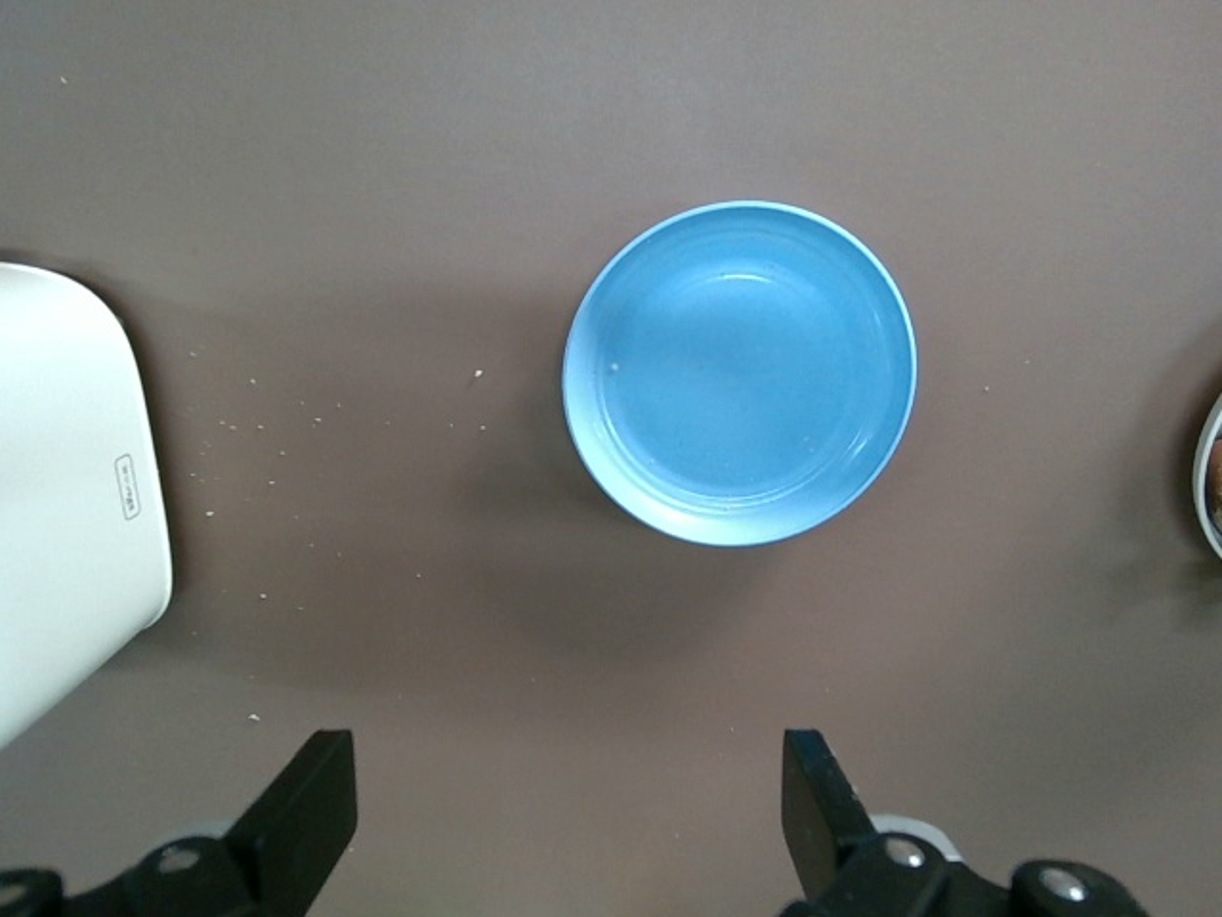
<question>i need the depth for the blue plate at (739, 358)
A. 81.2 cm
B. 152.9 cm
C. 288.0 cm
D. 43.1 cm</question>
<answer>D</answer>
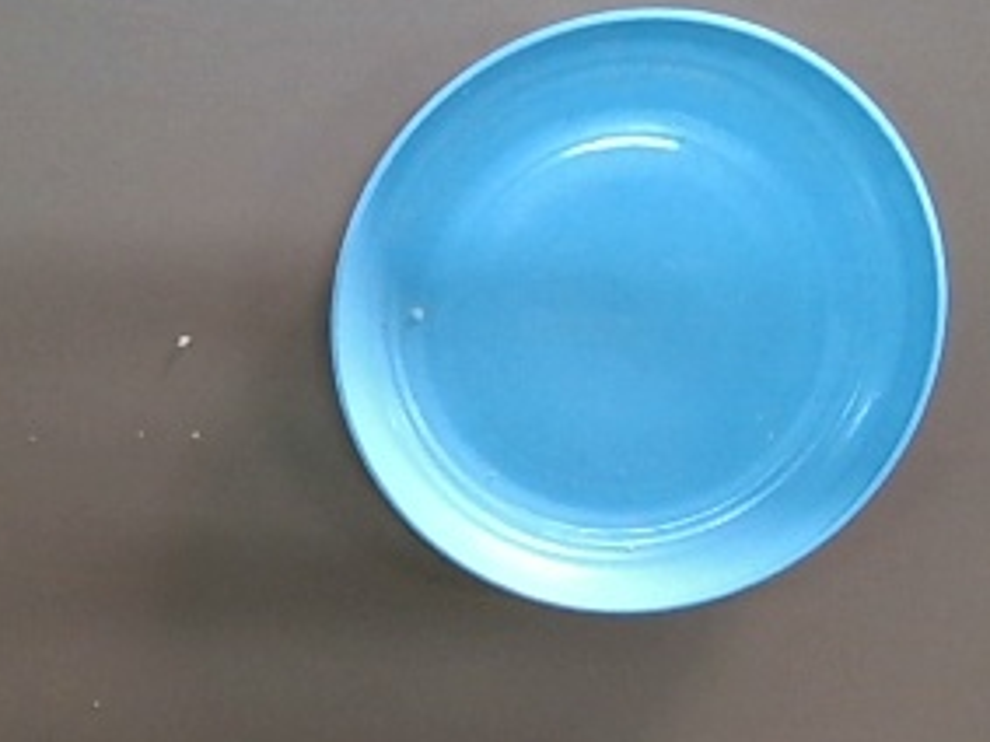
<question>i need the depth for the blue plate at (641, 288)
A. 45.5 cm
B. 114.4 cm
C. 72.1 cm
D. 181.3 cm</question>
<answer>A</answer>
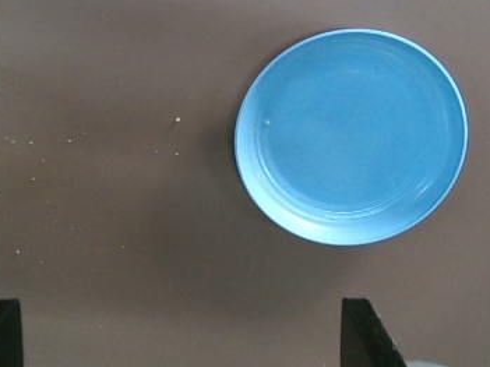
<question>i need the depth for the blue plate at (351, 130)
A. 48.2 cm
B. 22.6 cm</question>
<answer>A</answer>
